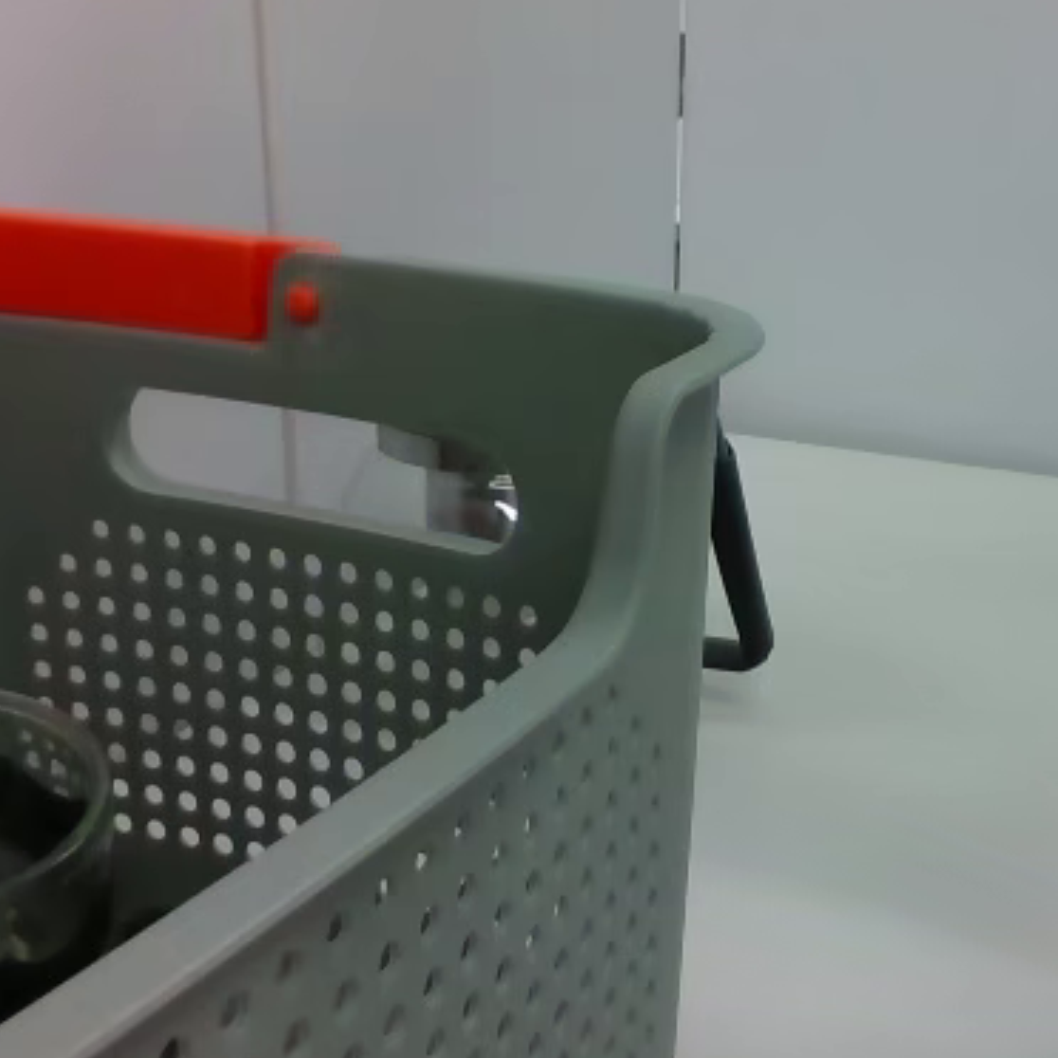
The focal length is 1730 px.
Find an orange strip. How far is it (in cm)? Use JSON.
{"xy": [140, 277], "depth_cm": 40.7}
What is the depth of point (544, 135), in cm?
78.6
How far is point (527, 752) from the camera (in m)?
0.26
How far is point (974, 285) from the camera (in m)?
0.90
